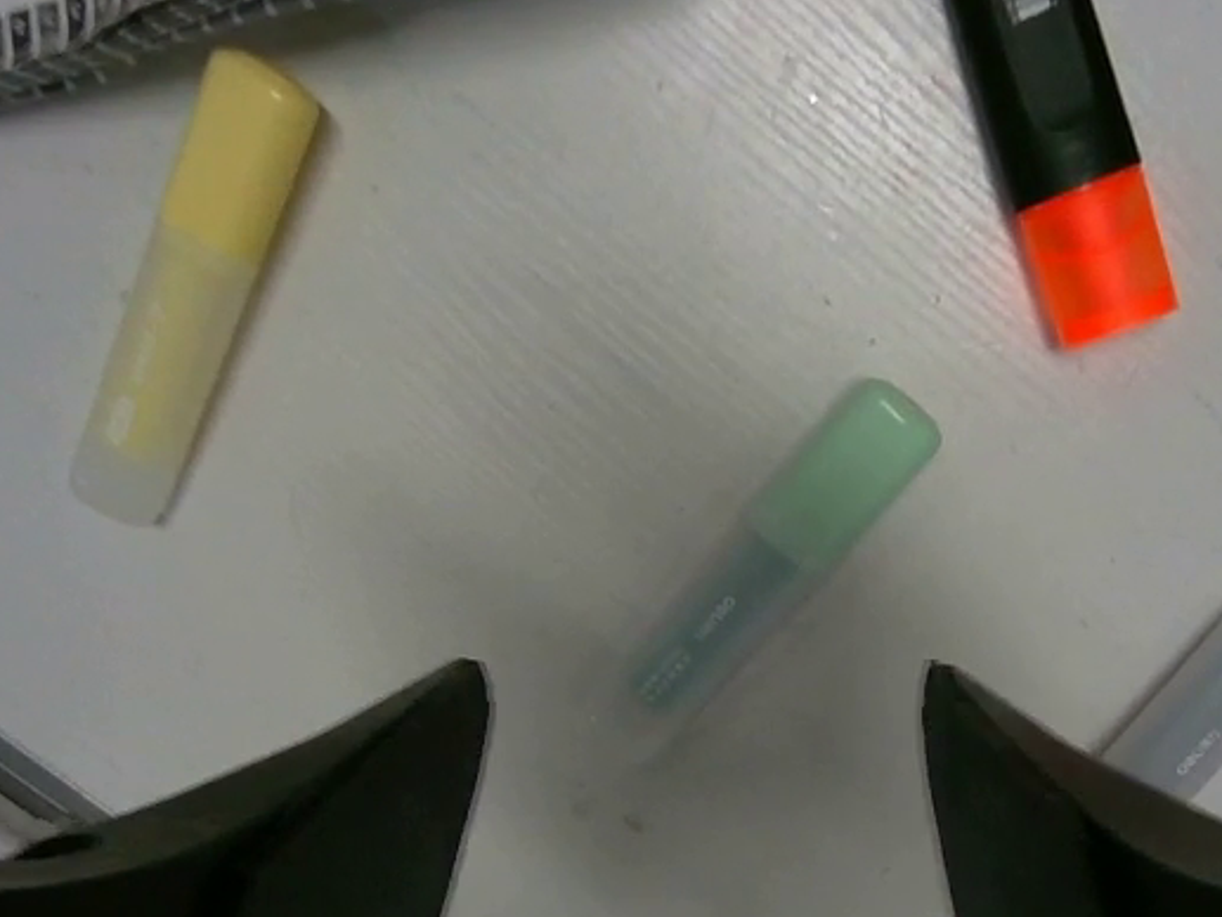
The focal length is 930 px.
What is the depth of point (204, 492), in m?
0.244
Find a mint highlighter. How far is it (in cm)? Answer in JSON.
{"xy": [797, 530], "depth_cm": 21.9}
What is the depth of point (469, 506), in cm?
24.0
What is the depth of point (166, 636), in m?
0.258
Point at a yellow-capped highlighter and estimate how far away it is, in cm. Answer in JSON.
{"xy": [256, 116], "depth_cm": 20.1}
